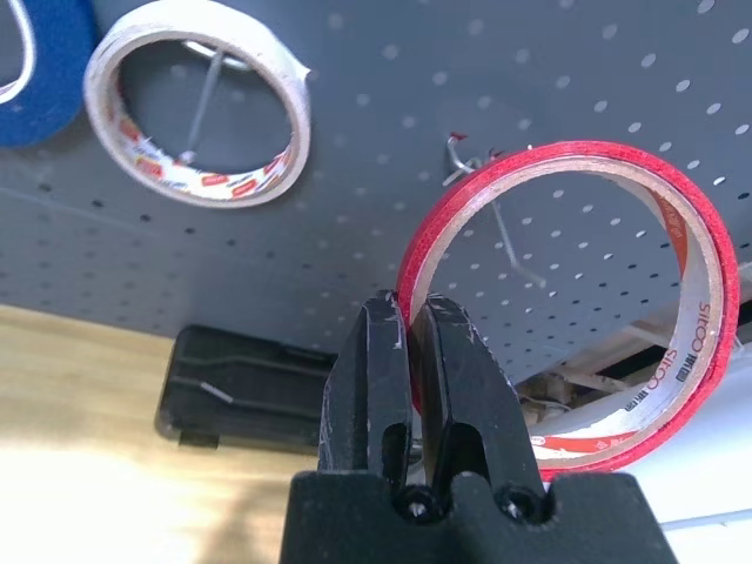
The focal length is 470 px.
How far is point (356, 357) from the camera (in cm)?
9.9
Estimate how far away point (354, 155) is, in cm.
22.8
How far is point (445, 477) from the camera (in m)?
0.08
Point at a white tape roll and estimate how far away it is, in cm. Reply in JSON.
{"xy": [207, 22], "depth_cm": 16.6}
